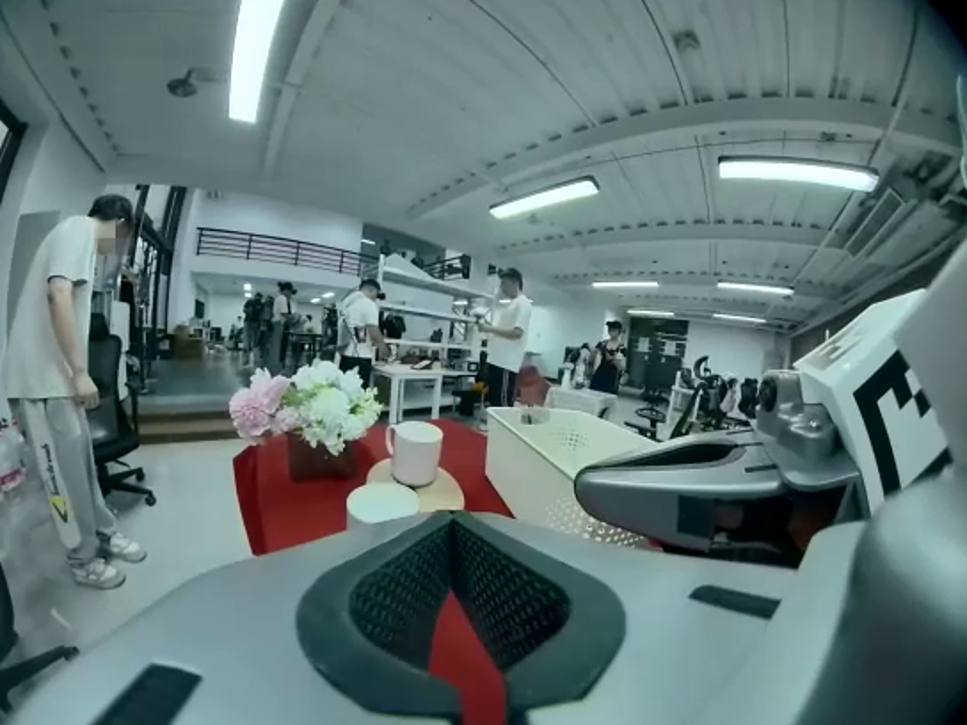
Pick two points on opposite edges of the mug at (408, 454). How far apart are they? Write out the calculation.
Physical span ~ 8.5 cm
Endpoints: (390, 454), (439, 454)
Span in pixels = 439 - 390 = 49 px
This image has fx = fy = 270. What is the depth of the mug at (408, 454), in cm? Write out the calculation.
Distance = focal length * physical span / span in pixels = 270 * 8.5 / 49 = 46.8 cm
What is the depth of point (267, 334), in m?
3.911
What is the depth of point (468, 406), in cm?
373.7
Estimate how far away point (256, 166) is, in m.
2.107
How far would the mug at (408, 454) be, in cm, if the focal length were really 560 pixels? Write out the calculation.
Distance = focal length * physical span / span in pixels = 560 * 8.5 / 49 = 97.1 cm
